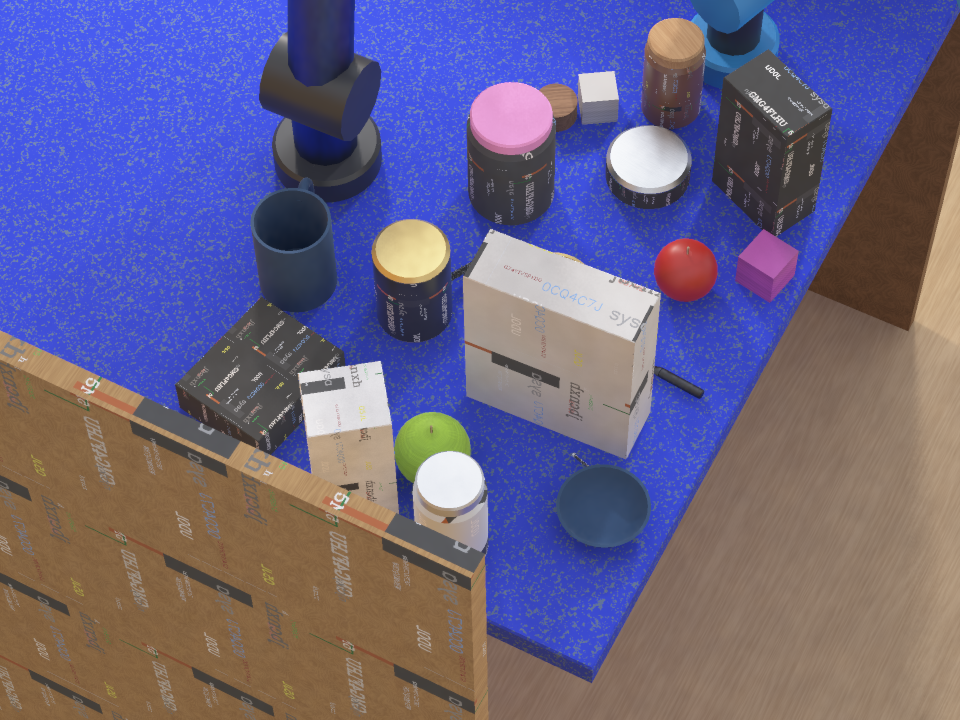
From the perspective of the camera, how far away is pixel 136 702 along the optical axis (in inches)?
85.34

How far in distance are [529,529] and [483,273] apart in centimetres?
25.5

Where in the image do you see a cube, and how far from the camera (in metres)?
(598, 97), 2.540 metres

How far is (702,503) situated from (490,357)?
953 mm

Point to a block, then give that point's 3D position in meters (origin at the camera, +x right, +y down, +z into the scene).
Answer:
(766, 265), at (0.276, -0.091, 2.422)

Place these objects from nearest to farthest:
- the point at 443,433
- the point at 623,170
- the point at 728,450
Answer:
the point at 443,433, the point at 623,170, the point at 728,450

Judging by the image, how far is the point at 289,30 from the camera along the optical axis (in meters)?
2.37

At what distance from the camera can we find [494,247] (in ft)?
7.35

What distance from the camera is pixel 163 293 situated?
246.3 centimetres

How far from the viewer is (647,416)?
2.38 m

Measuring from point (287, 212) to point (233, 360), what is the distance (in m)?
0.16

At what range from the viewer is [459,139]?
8.398 feet

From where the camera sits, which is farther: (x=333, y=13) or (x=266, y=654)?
(x=333, y=13)

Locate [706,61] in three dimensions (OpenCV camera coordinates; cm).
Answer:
(23.2, -30.5, 256.7)

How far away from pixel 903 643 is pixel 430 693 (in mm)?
1399

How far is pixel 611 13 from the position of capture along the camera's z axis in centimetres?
264.6

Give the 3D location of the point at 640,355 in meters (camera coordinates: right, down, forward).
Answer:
(0.143, -0.004, 2.230)

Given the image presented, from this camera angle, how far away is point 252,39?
263.3 centimetres

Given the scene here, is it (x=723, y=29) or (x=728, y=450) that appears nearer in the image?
(x=723, y=29)
